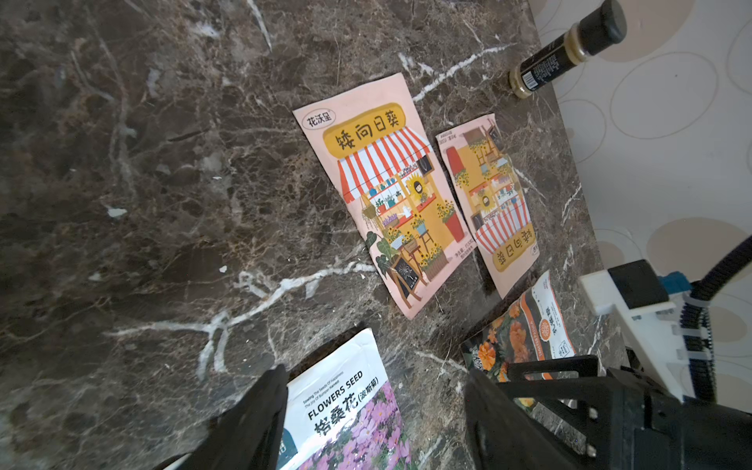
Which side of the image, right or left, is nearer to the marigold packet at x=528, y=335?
right

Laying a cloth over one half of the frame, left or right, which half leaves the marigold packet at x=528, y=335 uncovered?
left

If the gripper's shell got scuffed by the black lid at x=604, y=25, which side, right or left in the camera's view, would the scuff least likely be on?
left

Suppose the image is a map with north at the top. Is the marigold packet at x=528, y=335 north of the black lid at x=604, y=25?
no

